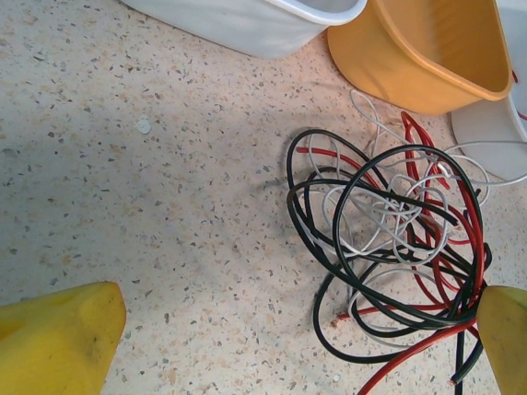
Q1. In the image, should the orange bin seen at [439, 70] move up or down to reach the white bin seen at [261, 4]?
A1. up

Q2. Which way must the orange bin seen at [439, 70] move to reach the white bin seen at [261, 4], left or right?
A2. left

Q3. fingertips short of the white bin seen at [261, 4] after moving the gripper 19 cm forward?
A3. no

